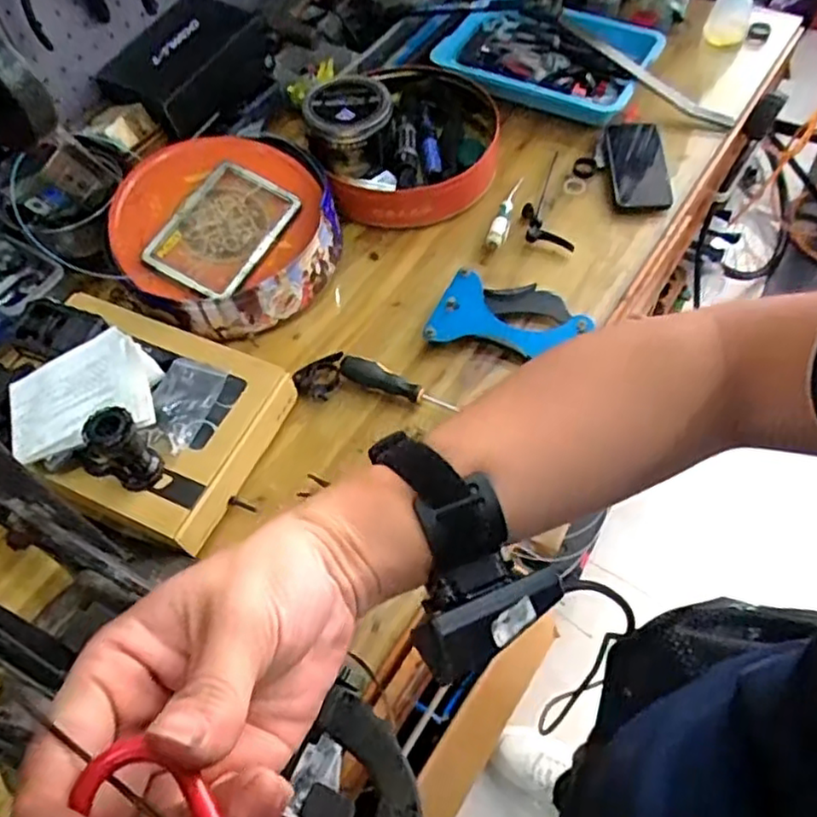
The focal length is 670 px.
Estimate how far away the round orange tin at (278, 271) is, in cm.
86.7
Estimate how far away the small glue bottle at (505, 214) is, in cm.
93.2
